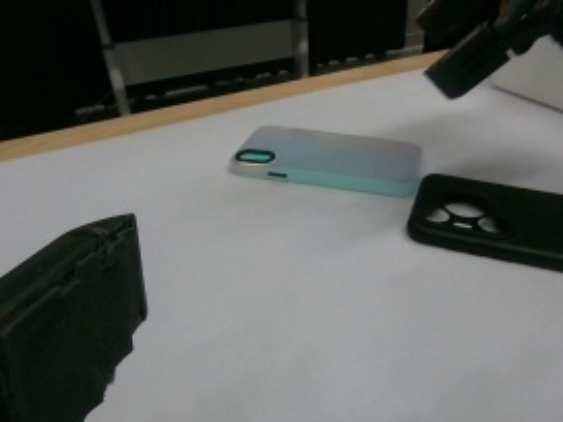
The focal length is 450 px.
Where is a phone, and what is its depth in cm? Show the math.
Location: (367, 164)
Edge pixels: (241, 148), (419, 171)
Size in pixels = sqrt((419 - 241)**2 + (171 - 148)**2) = 179 px
Physical size ~ 14.2 cm
Distance from the camera = focal length * physical size / size in pixels = 450 * 14.2 / 179 = 35.7 cm
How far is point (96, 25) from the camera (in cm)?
151.3
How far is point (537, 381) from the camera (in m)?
0.20
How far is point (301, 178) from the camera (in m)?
0.34
